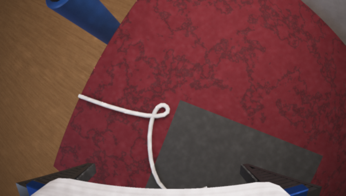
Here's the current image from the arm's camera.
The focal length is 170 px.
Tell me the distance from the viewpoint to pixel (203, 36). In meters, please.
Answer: 0.266 m
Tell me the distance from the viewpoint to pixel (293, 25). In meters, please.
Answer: 0.256 m
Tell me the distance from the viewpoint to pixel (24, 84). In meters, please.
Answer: 1.268 m
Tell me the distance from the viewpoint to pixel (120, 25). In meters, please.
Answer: 0.273 m
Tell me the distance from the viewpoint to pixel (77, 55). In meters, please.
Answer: 1.228 m
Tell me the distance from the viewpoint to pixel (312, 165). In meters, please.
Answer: 0.259 m
